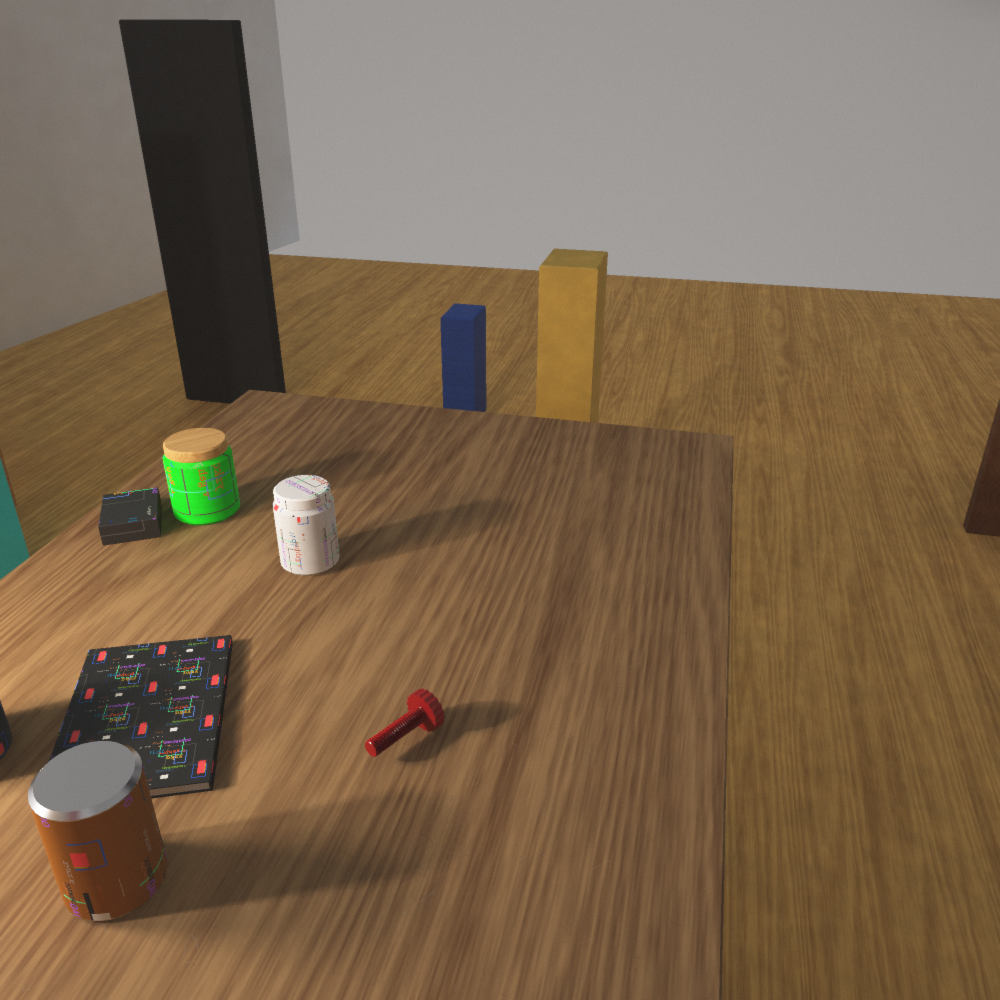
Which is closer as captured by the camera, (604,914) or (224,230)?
(604,914)

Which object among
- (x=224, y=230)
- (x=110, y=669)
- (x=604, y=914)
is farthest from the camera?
(x=224, y=230)

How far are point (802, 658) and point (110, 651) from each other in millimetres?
1634

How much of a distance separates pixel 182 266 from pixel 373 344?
40.53 inches

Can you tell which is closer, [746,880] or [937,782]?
[746,880]

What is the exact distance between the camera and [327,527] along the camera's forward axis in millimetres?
1020

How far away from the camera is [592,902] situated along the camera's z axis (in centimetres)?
65.9

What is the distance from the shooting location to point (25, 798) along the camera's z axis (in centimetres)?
74.6

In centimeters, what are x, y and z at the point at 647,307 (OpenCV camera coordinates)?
(75.6, -98.7, 457.5)

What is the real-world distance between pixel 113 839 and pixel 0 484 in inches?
71.26

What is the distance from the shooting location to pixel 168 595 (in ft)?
3.299

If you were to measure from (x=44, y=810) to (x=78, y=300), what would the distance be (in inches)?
168.25

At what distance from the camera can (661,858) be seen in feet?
2.275

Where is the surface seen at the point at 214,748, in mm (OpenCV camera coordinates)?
(-250, 218, 783)

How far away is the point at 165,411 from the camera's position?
3375 mm

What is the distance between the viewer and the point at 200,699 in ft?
2.746

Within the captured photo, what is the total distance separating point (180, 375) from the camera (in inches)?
146.07
